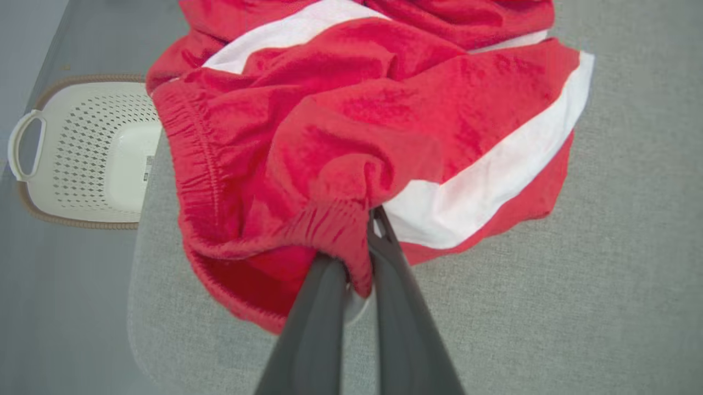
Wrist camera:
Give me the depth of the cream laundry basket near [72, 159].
Approximately 18.6 in.
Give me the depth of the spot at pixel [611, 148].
Approximately 8.1 in.
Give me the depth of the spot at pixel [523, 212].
Approximately 7.4 in.
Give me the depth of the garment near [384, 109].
Approximately 6.0 in.
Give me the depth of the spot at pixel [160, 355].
Approximately 7.9 in.
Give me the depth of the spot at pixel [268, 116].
Approximately 6.3 in.
